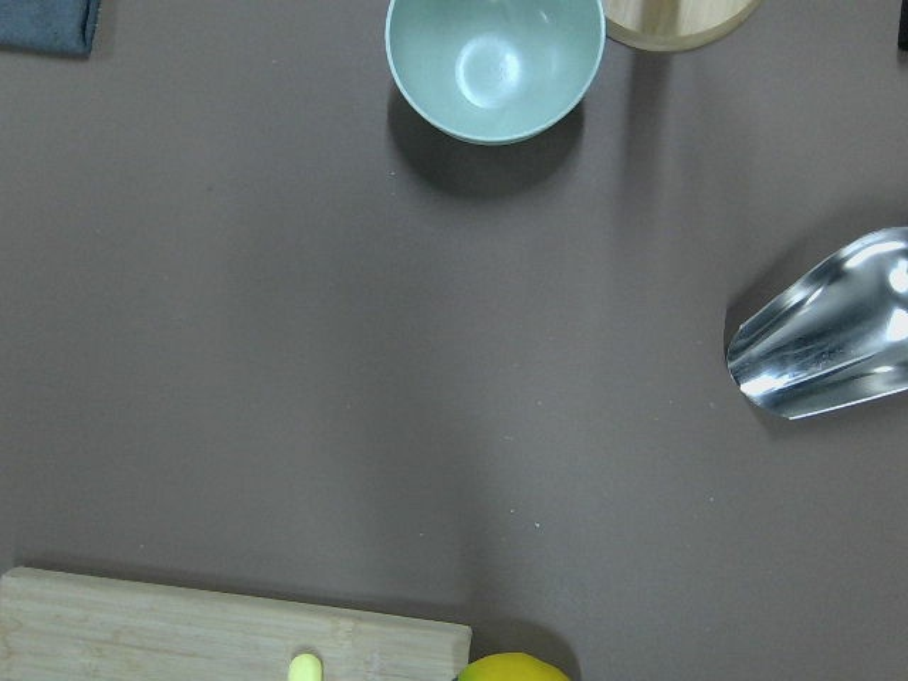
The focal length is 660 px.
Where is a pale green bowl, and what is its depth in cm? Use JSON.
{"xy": [495, 64], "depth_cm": 44.9}
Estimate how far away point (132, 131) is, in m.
0.471
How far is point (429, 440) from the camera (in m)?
0.452
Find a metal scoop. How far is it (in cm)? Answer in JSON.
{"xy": [832, 334], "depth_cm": 41.5}
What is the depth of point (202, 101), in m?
0.468
